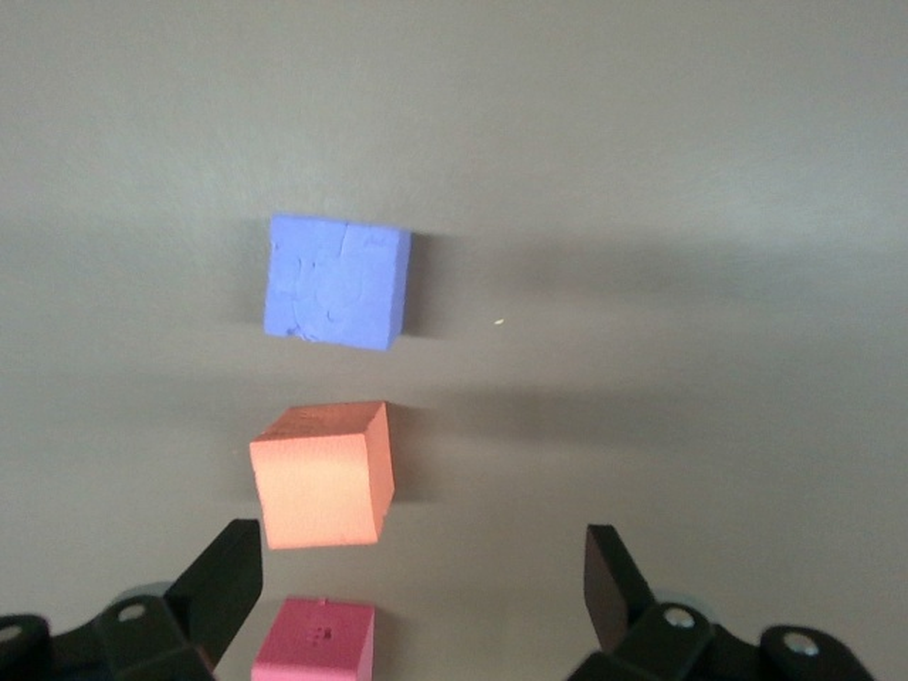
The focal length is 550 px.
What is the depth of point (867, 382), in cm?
32.7
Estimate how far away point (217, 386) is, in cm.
33.4
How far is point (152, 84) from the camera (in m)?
0.30
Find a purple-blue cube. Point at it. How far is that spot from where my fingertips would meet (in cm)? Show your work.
Where the fingertips would meet: pixel (423, 554), depth ≈ 16.4 cm
Purple-blue cube: pixel (338, 273), depth ≈ 26.1 cm
Ahead = object depth - fingertip depth = 26.1 - 16.4 = 9.7 cm
Right of the fingertips ≈ -4.7 cm
Down from the fingertips ≈ -9.7 cm
Straight-line distance = sqrt(ahead^2 + right^2 + down^2) = sqrt(9.7^2 + (-4.7)^2 + (-9.7)^2) = 14.5 cm
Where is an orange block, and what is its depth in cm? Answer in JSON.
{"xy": [322, 457], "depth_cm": 27.5}
